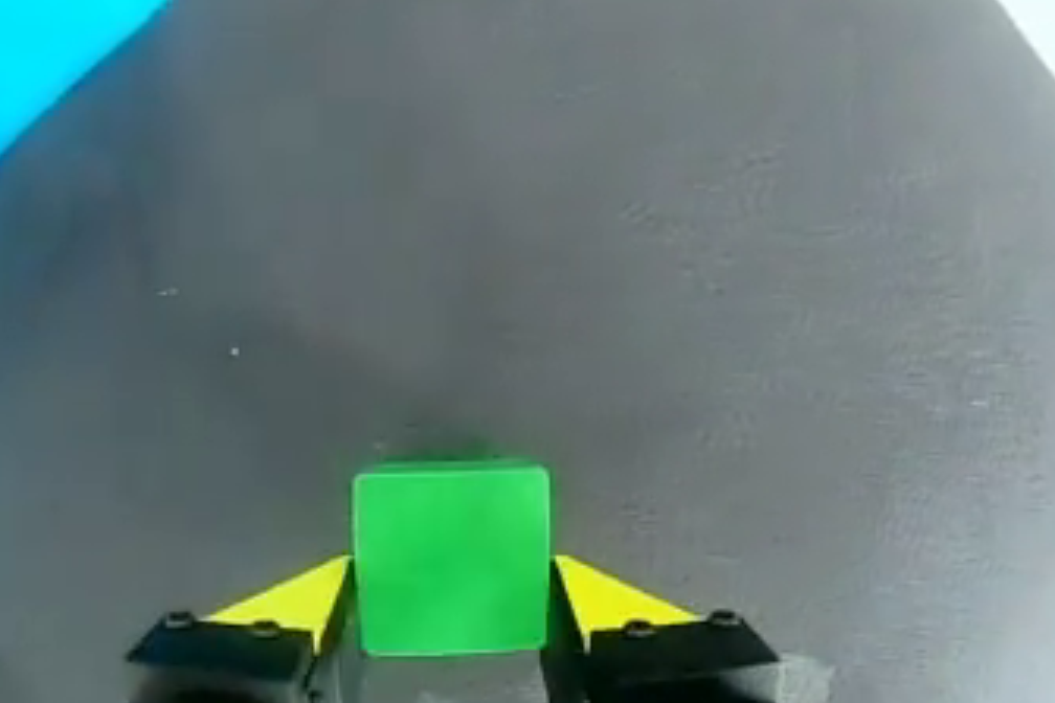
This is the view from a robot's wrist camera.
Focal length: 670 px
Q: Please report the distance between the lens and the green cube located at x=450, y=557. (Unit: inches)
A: 3.7 inches
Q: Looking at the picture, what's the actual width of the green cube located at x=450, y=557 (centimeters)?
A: 3.0 centimeters
